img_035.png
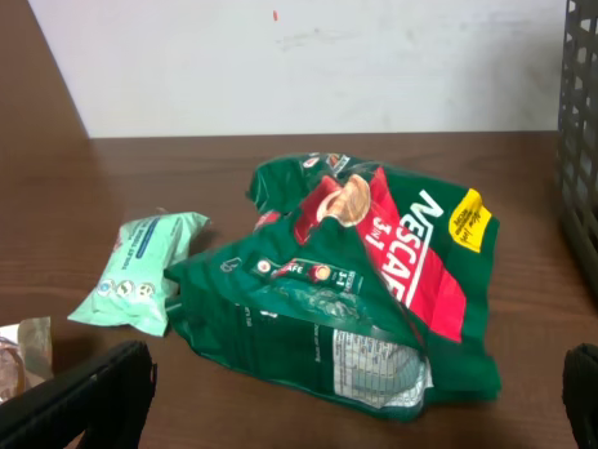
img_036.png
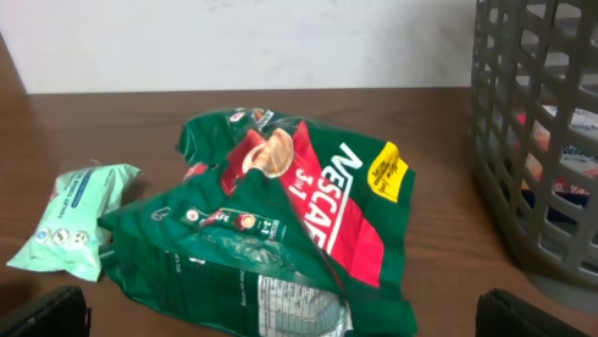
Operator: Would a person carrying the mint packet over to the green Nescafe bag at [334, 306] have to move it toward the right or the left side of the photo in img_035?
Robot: right
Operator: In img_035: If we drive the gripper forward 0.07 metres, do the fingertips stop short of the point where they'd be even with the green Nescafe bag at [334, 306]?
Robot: Yes.
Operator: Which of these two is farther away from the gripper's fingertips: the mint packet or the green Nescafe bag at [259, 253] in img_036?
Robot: mint packet
